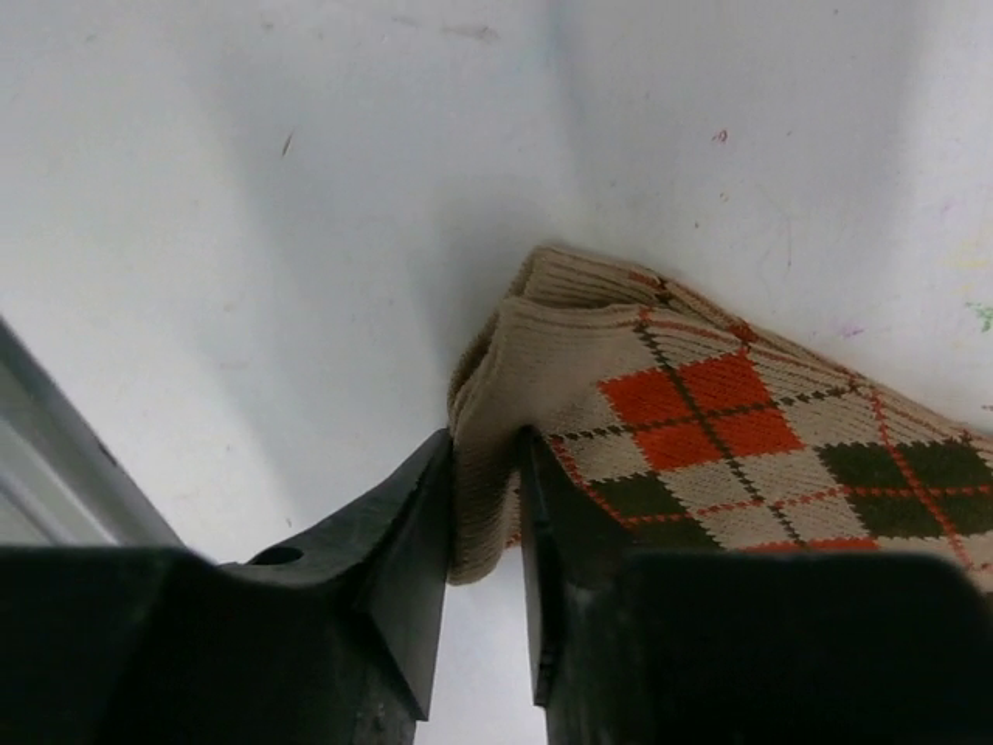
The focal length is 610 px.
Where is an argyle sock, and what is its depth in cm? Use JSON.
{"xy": [716, 435], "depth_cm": 14.3}
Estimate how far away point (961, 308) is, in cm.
13.7
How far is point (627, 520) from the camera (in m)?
0.15
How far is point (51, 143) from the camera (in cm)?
11.3
